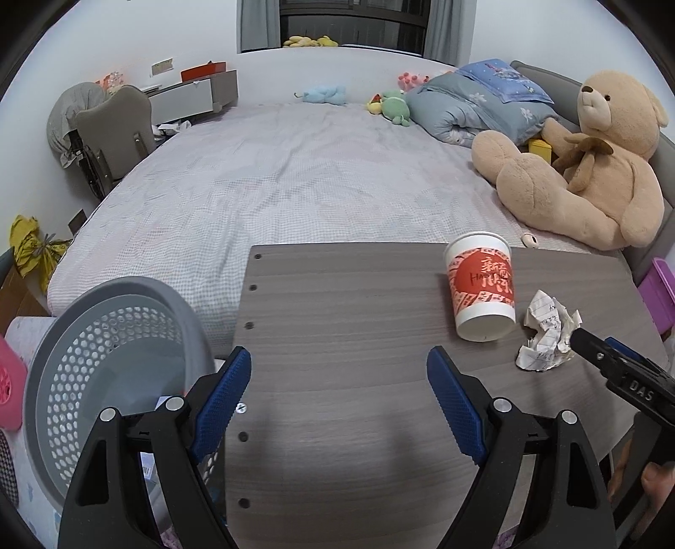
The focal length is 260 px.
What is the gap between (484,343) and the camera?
20.9cm

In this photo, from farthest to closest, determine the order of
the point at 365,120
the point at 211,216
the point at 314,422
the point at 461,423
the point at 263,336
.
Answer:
1. the point at 365,120
2. the point at 211,216
3. the point at 263,336
4. the point at 314,422
5. the point at 461,423

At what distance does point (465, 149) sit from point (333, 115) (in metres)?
0.626

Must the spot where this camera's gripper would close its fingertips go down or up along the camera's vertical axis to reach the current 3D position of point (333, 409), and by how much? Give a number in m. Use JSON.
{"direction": "down", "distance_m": 0.052}

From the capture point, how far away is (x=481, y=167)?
2.188 feet

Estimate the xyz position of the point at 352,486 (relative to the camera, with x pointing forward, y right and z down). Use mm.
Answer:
(135, 9, 131)

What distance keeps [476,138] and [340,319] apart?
813 mm

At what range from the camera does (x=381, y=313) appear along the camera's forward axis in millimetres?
226

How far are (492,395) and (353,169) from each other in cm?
60.8

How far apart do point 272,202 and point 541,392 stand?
0.537 meters

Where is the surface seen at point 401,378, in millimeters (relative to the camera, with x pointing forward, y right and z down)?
(188, 48, 70)

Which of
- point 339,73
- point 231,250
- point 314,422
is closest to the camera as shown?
point 314,422

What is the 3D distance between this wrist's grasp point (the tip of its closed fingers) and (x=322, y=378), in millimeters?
66

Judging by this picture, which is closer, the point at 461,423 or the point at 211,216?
the point at 461,423

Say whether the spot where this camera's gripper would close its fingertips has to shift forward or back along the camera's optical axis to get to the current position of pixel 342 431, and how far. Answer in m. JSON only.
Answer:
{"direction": "forward", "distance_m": 0.030}

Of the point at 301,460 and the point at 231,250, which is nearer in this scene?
the point at 301,460

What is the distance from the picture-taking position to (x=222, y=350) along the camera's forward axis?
370 mm

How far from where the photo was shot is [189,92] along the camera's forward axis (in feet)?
2.698

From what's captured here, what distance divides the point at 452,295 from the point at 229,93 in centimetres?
154.2

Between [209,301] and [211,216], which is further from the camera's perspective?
[211,216]

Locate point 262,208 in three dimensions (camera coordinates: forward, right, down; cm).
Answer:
(48.5, -15.2, -15.8)

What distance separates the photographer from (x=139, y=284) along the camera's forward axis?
0.204 m

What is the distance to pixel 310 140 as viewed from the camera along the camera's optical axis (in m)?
0.764

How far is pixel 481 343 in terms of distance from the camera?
20.9 cm

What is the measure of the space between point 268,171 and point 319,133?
36.6 cm

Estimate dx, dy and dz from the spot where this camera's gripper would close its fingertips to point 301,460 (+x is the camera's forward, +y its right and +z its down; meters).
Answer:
(0.015, -0.025, 0.081)

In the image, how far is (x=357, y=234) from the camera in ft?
1.475
